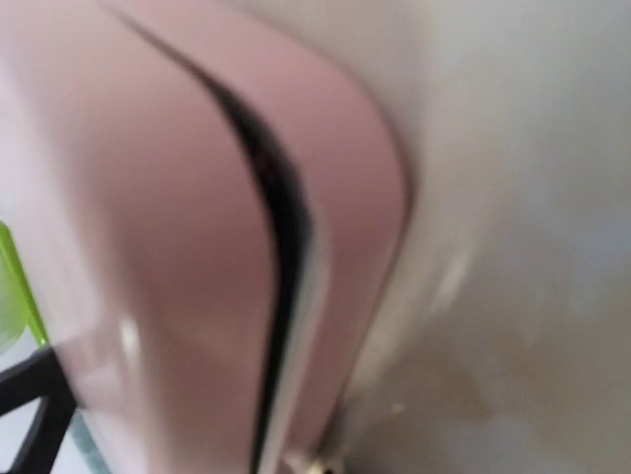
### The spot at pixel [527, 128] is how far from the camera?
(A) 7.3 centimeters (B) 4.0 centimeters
B

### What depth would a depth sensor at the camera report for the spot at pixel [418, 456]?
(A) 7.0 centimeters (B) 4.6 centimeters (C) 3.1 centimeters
A

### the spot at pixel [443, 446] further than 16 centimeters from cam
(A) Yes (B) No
B

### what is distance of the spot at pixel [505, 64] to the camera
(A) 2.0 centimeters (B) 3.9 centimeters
B

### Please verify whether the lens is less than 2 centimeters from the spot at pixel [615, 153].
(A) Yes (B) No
B

